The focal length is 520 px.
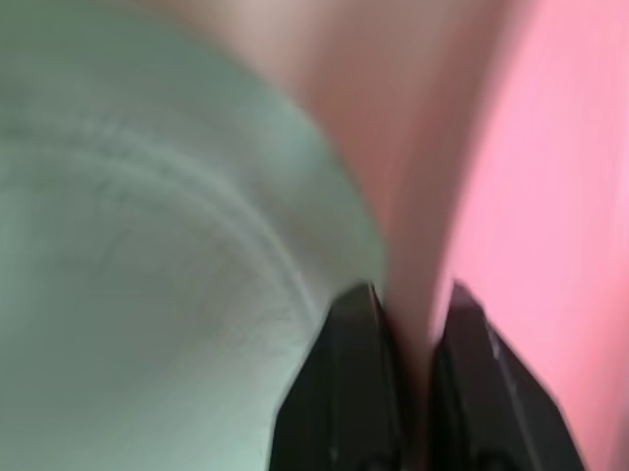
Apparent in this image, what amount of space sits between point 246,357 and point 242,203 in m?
0.043

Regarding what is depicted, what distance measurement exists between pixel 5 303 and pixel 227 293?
0.050 metres

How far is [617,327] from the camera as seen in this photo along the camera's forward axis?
0.203 m

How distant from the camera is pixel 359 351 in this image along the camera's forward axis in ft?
0.218

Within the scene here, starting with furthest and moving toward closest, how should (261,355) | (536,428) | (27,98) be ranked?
(261,355)
(27,98)
(536,428)

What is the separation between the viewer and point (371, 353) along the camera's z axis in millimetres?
66

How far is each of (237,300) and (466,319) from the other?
0.080 metres

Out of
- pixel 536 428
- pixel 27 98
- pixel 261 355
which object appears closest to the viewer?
pixel 536 428

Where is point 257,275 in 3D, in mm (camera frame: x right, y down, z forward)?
(-15, 11, 140)

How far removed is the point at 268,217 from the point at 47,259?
0.167ft

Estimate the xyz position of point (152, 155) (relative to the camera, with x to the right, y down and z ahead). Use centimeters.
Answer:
(-3.6, -1.8, 11.8)

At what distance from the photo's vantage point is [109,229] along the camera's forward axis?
0.114 metres

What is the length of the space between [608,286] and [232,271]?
0.149 metres

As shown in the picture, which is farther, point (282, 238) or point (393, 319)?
point (282, 238)

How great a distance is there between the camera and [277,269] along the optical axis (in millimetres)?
141

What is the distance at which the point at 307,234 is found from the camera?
139 mm

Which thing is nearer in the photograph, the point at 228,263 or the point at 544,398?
the point at 544,398

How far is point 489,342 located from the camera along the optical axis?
6.7cm

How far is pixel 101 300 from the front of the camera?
116mm

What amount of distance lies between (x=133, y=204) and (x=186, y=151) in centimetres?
1.7

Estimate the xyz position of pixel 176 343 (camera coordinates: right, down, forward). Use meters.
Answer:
(-0.034, 0.027, 0.129)

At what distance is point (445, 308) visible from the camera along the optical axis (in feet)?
0.235

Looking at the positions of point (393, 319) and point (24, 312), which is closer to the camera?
point (393, 319)
